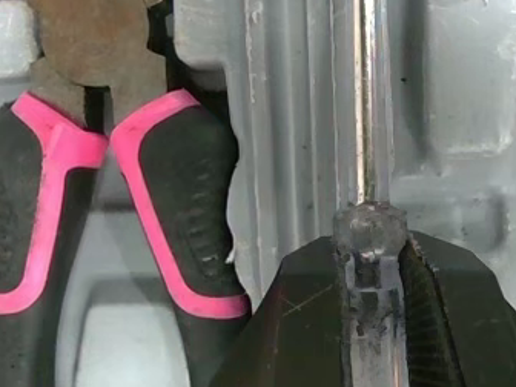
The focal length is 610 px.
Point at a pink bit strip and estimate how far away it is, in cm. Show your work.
Pixel: (72, 148)
Opposite edges: (39, 297), (61, 114)
Size in pixels = √((61 − 39)² + (297 − 114)²) = 184 px
Real size ≈ 3.7 cm
Distance = focal length × real size ÷ size in pixels = 610 × 3.7 ÷ 184 = 12.3 cm
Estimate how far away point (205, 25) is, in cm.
11.6
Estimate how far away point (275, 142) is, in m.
0.116
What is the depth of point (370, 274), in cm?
9.7
